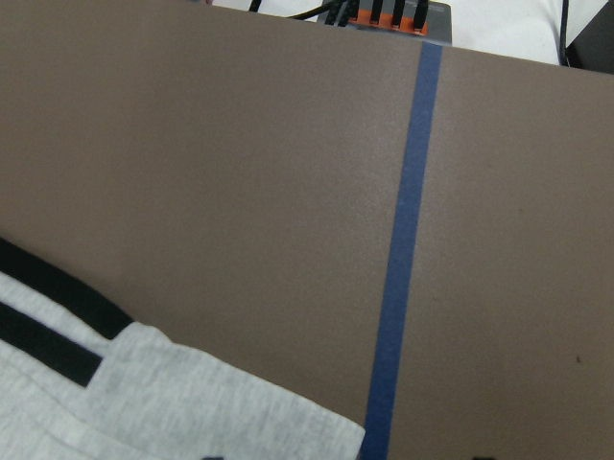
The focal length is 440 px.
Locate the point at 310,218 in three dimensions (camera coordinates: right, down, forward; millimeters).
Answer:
(1, -4, 191)

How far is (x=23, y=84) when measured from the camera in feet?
0.674

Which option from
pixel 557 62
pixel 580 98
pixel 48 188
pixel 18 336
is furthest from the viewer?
pixel 557 62

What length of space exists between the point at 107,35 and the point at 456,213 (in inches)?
7.29

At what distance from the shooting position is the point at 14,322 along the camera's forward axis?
170 mm

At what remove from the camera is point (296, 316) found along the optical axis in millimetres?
177

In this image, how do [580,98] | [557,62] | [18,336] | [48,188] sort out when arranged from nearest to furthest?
[18,336] → [48,188] → [580,98] → [557,62]

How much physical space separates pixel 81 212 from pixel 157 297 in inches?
2.01

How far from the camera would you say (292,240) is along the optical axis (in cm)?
18.8

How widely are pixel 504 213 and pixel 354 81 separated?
0.092 metres

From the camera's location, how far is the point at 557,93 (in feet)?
0.702

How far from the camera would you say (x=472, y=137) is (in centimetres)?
20.5

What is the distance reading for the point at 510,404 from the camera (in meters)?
0.171

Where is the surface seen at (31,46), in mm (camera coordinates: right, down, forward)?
(-133, -87, 212)

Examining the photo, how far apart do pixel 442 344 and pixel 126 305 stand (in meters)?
0.127

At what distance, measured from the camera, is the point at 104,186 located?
0.631ft

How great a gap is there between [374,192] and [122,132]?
0.117m

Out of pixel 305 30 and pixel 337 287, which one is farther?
pixel 305 30

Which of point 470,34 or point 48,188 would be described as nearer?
point 48,188

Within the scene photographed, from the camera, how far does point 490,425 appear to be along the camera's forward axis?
0.168 metres

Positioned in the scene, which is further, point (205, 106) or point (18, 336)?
point (205, 106)

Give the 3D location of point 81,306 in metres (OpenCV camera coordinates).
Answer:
(-0.089, 0.031, 0.174)

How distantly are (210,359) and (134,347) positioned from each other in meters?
0.030
